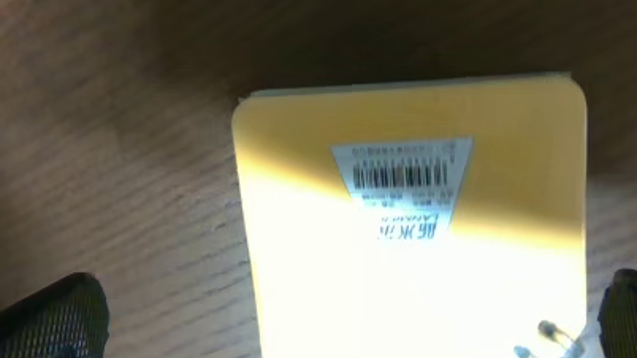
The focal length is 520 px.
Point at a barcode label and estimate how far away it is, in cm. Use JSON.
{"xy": [403, 176], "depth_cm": 11.7}
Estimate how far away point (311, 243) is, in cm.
12.3
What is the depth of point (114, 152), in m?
0.138
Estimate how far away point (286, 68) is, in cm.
13.0
